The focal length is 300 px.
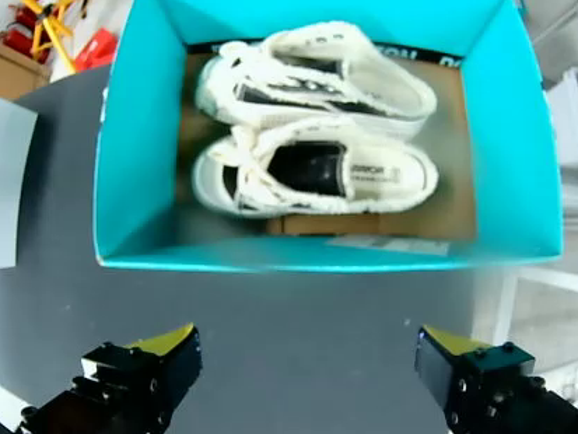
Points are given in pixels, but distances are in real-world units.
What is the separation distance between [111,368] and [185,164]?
1.031ft

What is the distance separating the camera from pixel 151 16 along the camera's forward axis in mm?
246

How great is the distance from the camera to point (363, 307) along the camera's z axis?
341 millimetres

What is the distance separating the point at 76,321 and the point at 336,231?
431 mm

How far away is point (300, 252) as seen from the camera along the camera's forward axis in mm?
238

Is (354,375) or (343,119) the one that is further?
(354,375)

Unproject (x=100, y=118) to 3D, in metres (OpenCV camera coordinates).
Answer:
(-0.296, -0.155, 0.376)

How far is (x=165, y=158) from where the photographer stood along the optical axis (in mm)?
324

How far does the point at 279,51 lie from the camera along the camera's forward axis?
0.271 meters

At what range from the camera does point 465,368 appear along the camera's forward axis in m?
0.070

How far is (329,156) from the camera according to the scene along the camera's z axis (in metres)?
0.284

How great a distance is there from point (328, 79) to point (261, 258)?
0.164 m

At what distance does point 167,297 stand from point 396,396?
0.340m

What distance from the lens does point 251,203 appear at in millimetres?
288

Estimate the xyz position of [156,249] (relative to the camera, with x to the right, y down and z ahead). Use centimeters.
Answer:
(-14.1, 3.3, 29.1)

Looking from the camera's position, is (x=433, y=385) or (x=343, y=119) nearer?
(x=433, y=385)

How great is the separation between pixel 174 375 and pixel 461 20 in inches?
15.87

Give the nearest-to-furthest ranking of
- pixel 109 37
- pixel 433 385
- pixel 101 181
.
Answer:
1. pixel 433 385
2. pixel 101 181
3. pixel 109 37

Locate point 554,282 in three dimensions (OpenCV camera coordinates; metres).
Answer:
(0.424, 0.101, 0.323)

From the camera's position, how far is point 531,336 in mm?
323

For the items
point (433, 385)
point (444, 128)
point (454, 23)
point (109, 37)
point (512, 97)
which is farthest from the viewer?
point (109, 37)

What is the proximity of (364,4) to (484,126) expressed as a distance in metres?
0.203

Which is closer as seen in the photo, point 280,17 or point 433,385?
point 433,385
